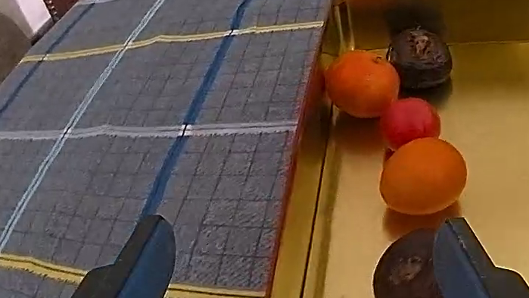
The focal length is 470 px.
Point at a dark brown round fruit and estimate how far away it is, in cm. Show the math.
Location: (419, 54)
Endpoints: (405, 29), (435, 86)
Size in pixels = √((435 − 405)² + (86 − 29)²) = 64 px
Physical size ≈ 3.8 cm
Distance from the camera = focal length × physical size ÷ size in pixels = 470 × 3.8 ÷ 64 = 27.9 cm
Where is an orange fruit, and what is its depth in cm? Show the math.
Location: (423, 177)
Endpoints: (423, 138), (423, 214)
Size in pixels = 214 − 138 = 76 px
Physical size ≈ 3.3 cm
Distance from the camera = focal length × physical size ÷ size in pixels = 470 × 3.3 ÷ 76 = 20.4 cm
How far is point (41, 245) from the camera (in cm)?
23.4
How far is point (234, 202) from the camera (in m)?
0.236
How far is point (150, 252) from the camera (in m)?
0.092
